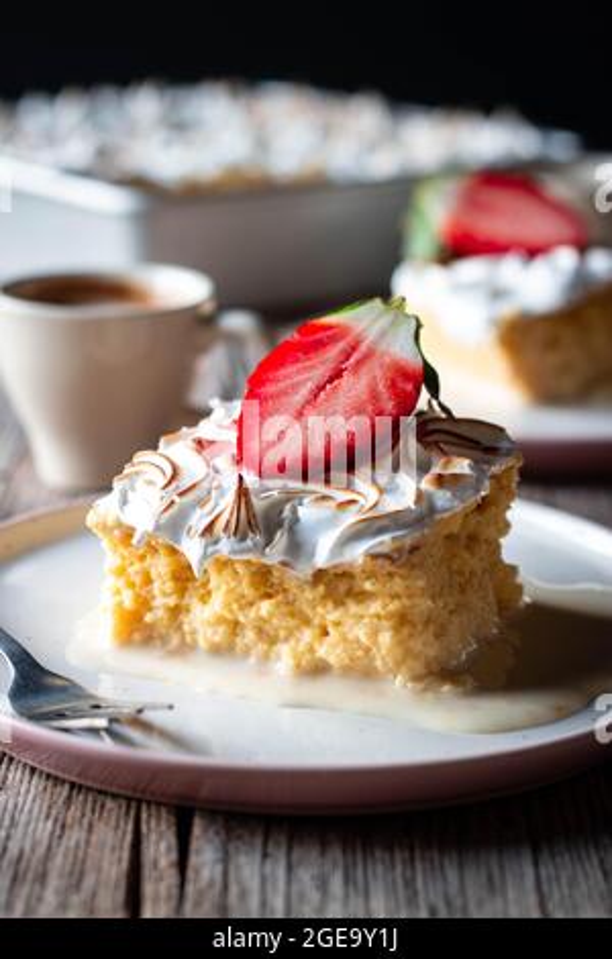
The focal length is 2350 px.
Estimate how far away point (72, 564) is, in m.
0.500
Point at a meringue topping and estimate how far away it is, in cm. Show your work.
Pixel: (294, 509)
Endpoints: (103, 509), (515, 460)
Apparent span = sqrt((515 - 103)^2 + (509 - 460)^2) = 415 px
Physical span: about 7.9 cm
Depth = focal length * physical span / apparent span = 2350 * 7.9 / 415 = 44.7 cm
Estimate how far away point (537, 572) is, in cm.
49.8
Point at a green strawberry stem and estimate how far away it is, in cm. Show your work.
Pixel: (427, 364)
Endpoints: (398, 296), (451, 417)
Apparent span = sqrt((451 - 398)^2 + (417 - 296)^2) = 132 px
Physical span: about 2.6 cm
Depth = focal length * physical span / apparent span = 2350 * 2.6 / 132 = 46.3 cm
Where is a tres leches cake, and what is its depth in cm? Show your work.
Pixel: (319, 517)
Endpoints: (107, 566), (515, 472)
Apparent span = sqrt((515 - 107)^2 + (566 - 472)^2) = 419 px
Physical span: about 8.1 cm
Depth = focal length * physical span / apparent span = 2350 * 8.1 / 419 = 45.4 cm
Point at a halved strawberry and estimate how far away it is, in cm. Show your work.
Pixel: (331, 388)
Endpoints: (241, 462), (417, 319)
Apparent span = sqrt((417 - 241)^2 + (462 - 319)^2) = 227 px
Physical span: about 4.4 cm
Depth = focal length * physical span / apparent span = 2350 * 4.4 / 227 = 45.6 cm
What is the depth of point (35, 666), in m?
0.444
